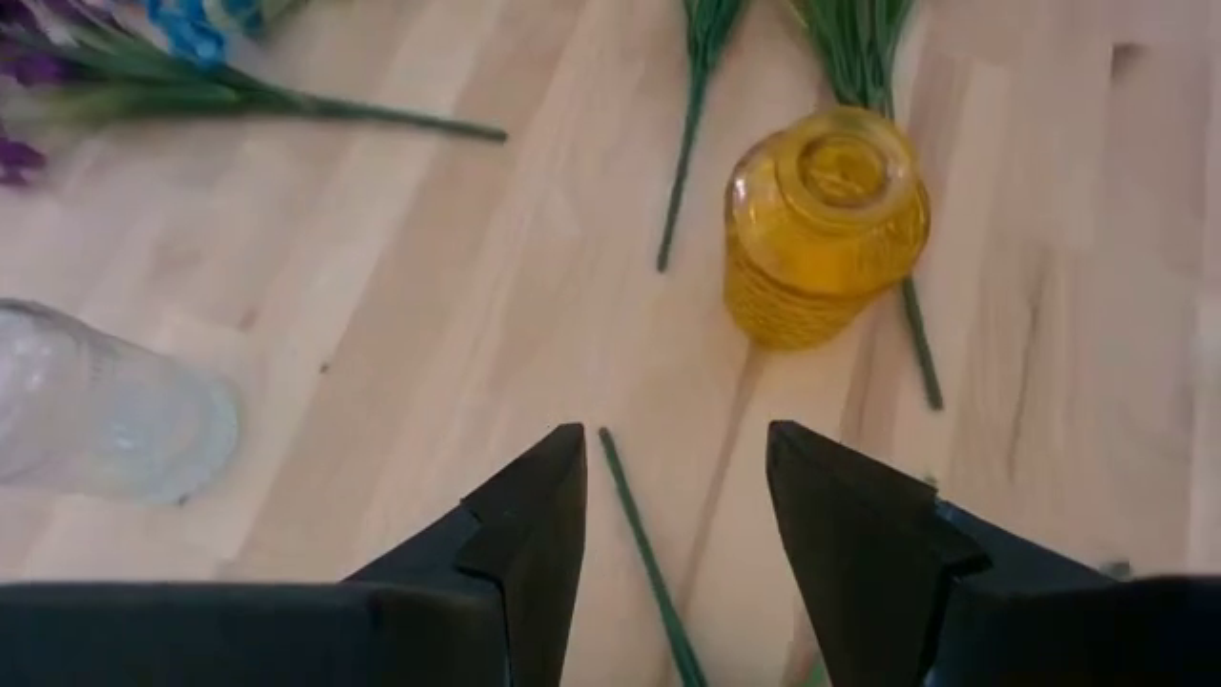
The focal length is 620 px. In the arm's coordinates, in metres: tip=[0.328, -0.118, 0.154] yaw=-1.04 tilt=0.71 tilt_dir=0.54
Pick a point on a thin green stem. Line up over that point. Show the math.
Thin green stem: pixel (645, 554)
Going straight down, the gripper lands at: (647, 528)
Gap right in the picture ≈ 0.000 m
Gap up in the picture ≈ -0.010 m
Picture right, in the arm's axes = (cos(yaw), sin(yaw)) = (cos(-1.04), sin(-1.04)) = (0.506, -0.862)
Picture up, in the arm's axes = (-sin(yaw), cos(yaw)) = (0.862, 0.506)
Move = gap right × picture right + gap up × picture up = 0.000 × (0.506, -0.862) + (-0.010) × (0.862, 0.506) = (-0.009, -0.005) m
Goal = tip + move = (0.328, -0.118) + (-0.009, -0.005) = (0.319, -0.123) m
Distance to move = √((-0.009)² + (-0.005)²) = 0.010 m
Lined up already (within 0.02 m)? 0.010 < 0.02, so yes
